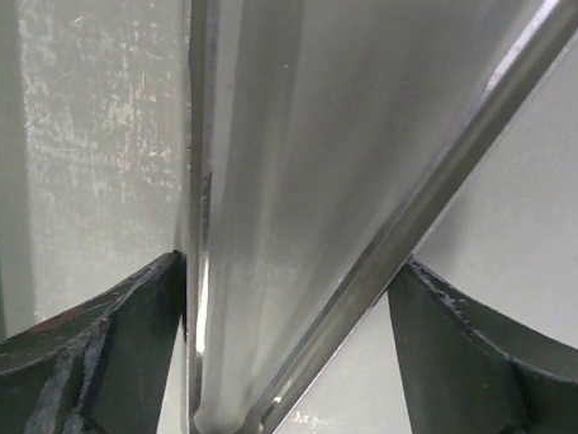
Prompt: Give the range difference of pixel 487,217 relative to pixel 426,330. A rough figure will do.
Response: 4 cm

Prompt: What's the straight distance from pixel 37,282 over to pixel 373,24?
A. 13 cm
B. 21 cm
Response: A

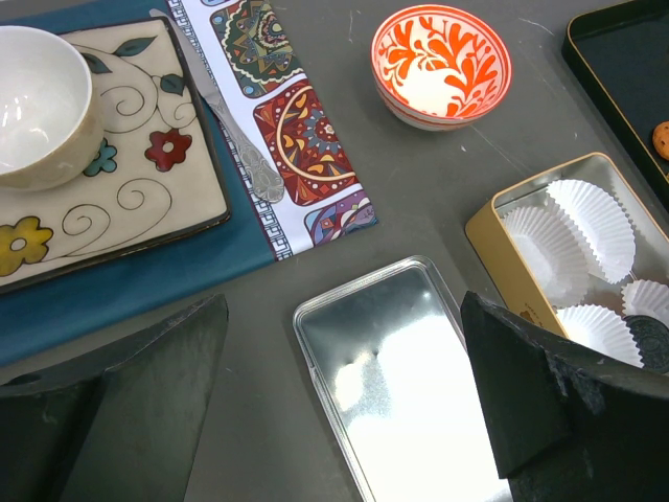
Prompt: Give the range difference of pixel 429,47 relative to pixel 97,487.
A. 29 cm
B. 132 cm
C. 285 cm
D. 62 cm
Response: A

Prompt: What's the straight distance from pixel 7,114 over to pixel 277,297?
A. 25 cm
B. 14 cm
C. 7 cm
Response: A

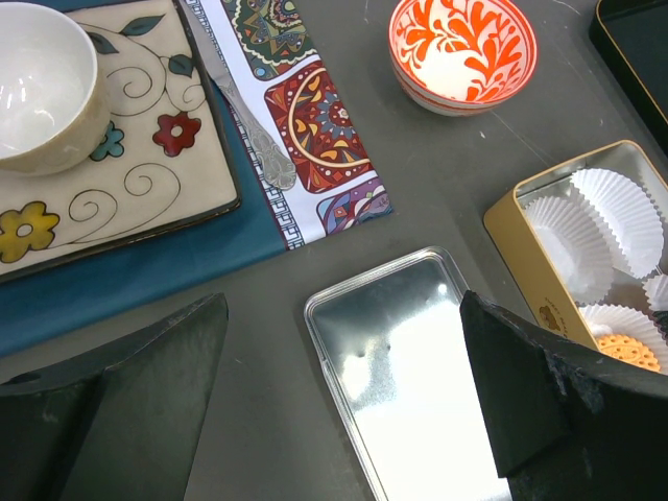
Prompt: Give the range difference of pixel 115,114 relative to pixel 482,314.
A. 19 cm
B. 7 cm
C. 12 cm
Response: A

Prompt: What's the straight distance from pixel 534,126 over to pixel 385,256?
A. 18 cm
B. 9 cm
C. 4 cm
D. 38 cm
Response: A

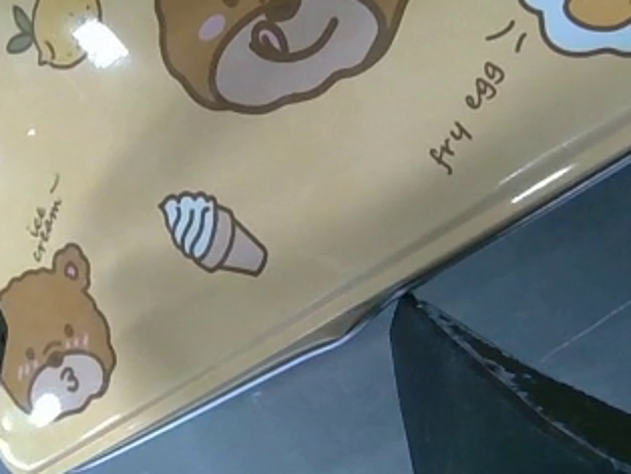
Prompt: Give the range difference of pixel 3,125 relative to pixel 515,113.
A. 5 cm
B. 2 cm
Response: A

Prompt: What's the straight distance from pixel 356,472 over to pixel 561,5?
A. 14 cm
B. 52 cm
C. 27 cm
D. 100 cm
Response: A

